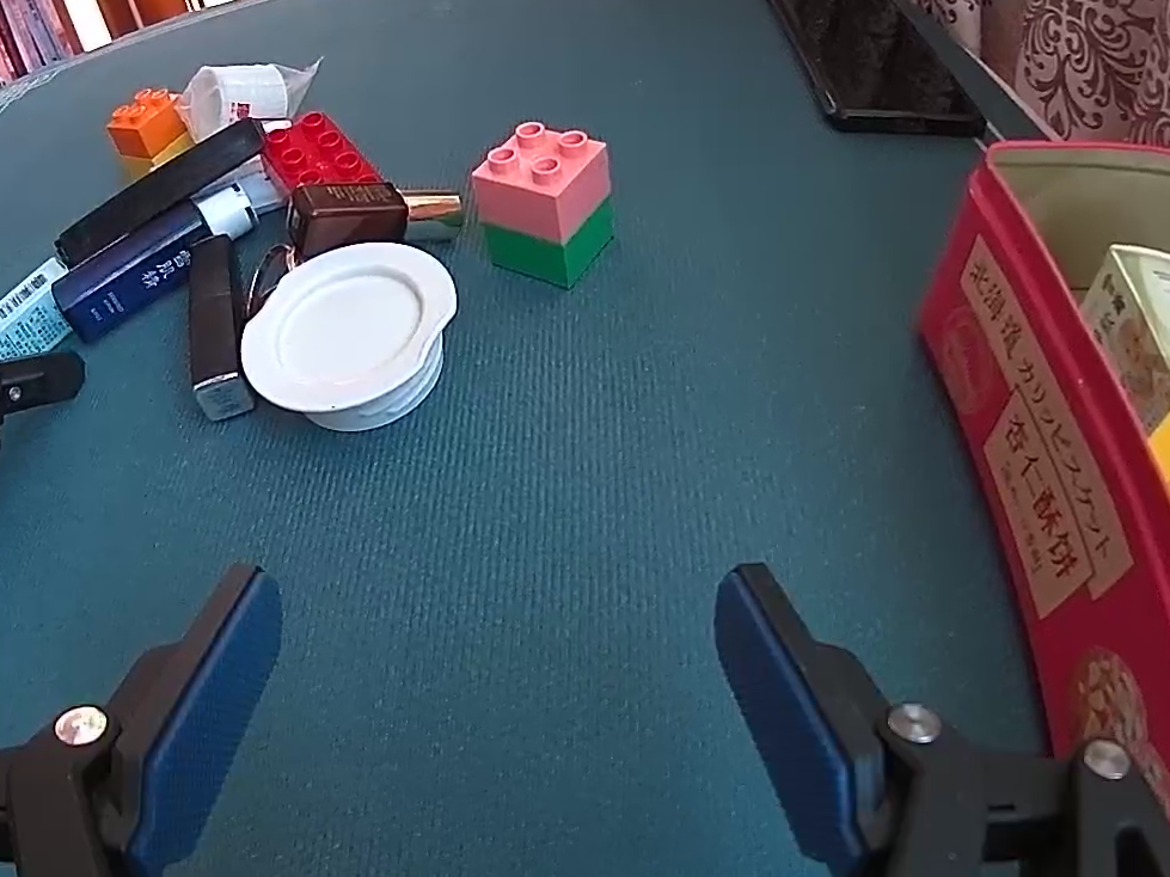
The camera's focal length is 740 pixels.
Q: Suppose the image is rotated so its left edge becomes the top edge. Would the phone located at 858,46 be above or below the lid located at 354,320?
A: Below.
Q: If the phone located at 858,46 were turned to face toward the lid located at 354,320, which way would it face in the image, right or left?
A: Left.
